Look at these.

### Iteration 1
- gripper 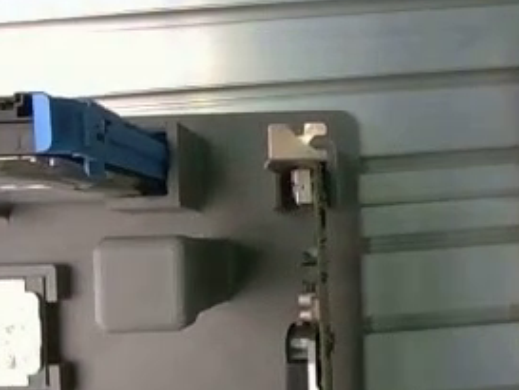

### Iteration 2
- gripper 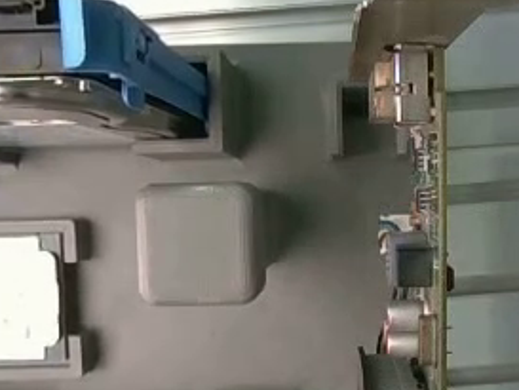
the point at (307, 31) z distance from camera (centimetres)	32.5
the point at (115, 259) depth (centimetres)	32.7
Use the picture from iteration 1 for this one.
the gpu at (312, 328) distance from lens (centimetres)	29.7
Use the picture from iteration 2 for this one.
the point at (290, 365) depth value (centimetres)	31.9
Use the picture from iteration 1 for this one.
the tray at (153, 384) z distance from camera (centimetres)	37.2
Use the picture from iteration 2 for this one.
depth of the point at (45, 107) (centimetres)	19.0
